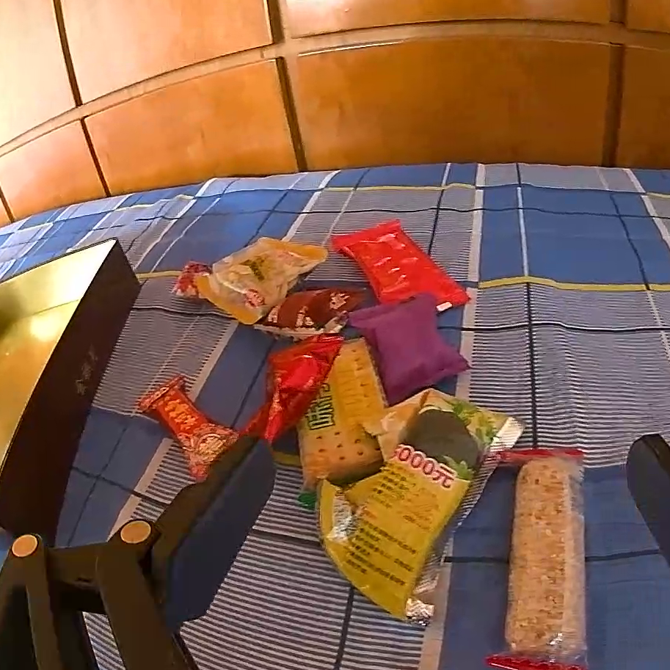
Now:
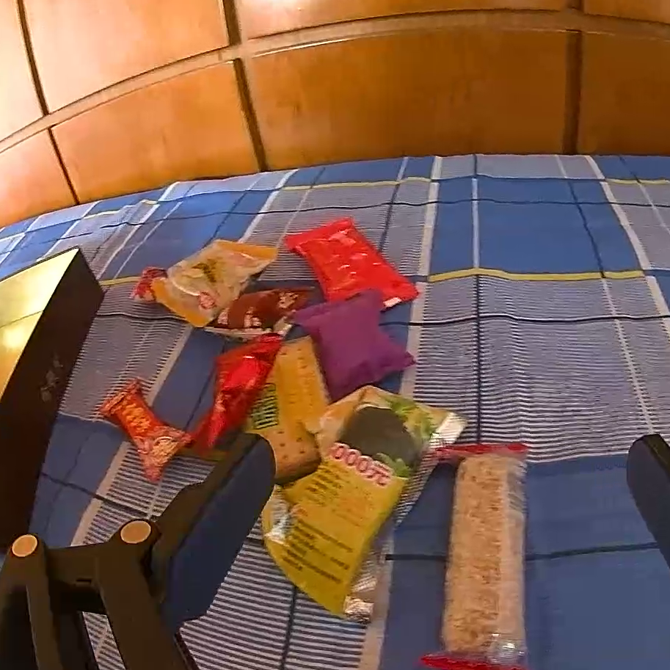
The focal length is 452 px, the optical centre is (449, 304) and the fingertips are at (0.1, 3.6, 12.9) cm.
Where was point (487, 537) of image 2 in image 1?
[552, 539]
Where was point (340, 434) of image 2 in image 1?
[403, 436]
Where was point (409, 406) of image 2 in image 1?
[470, 409]
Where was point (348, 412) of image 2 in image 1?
[411, 415]
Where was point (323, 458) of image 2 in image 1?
[386, 460]
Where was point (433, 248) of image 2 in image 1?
[481, 254]
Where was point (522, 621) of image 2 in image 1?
[583, 620]
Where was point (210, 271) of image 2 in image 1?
[258, 269]
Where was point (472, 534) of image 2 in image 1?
[537, 536]
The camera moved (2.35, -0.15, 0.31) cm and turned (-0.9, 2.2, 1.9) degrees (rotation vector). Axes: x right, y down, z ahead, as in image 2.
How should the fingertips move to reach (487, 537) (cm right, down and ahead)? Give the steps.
Same point in image 1: (552, 539)
Lens distortion: too large to triangulate
Depth ~ 16.5 cm
Right of the camera ~ 1.6 cm
Down from the camera ~ 9.4 cm
Offset = (right, down, depth) - fingertips = (1.6, 9.4, 16.5) - (0.1, 3.6, 12.9) = (1.5, 5.8, 3.6) cm
Between the fingers? no
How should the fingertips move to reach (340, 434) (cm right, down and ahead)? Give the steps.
Same point in image 1: (403, 436)
Lens distortion: too large to triangulate
Depth ~ 19.6 cm
Right of the camera ~ -5.0 cm
Down from the camera ~ 5.9 cm
Offset = (right, down, depth) - fingertips = (-5.0, 5.9, 19.6) - (0.1, 3.6, 12.9) = (-5.1, 2.3, 6.7) cm
Between the fingers? no
